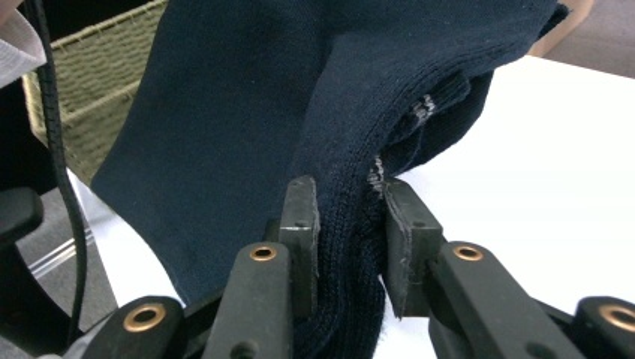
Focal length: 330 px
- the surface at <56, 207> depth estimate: 1437 mm
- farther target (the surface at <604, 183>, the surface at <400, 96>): The surface at <604, 183>
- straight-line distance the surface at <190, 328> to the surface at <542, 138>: 377 mm
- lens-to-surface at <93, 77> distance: 504 mm
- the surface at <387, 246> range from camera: 87 mm
